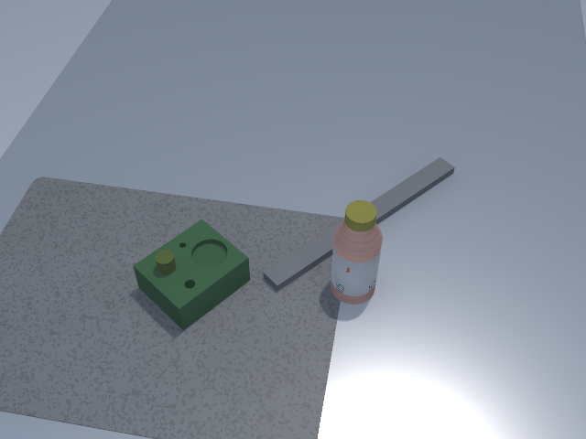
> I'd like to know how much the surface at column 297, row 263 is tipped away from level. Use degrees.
Around 0°.
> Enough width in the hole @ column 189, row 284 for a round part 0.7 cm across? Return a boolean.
True
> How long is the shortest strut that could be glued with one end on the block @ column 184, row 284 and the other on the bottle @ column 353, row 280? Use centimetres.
Around 8.8 cm.
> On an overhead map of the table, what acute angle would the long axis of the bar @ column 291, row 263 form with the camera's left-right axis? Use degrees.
Around 40°.
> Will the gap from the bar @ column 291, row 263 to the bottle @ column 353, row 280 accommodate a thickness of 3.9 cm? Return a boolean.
False
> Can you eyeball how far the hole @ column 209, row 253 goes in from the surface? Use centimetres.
Around 0.7 cm.
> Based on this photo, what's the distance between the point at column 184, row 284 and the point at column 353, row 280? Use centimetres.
Around 17.3 cm.
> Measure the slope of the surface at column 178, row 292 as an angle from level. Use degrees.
Around 0°.
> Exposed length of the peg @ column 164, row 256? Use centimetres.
Around 1.8 cm.
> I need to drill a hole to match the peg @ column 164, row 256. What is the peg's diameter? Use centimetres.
Around 1.9 cm.
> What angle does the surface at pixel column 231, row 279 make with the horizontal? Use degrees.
Around 90°.
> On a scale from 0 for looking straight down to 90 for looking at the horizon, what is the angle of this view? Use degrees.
Around 42°.
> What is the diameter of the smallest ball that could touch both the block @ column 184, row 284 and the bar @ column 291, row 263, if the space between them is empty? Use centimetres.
Around 1.5 cm.
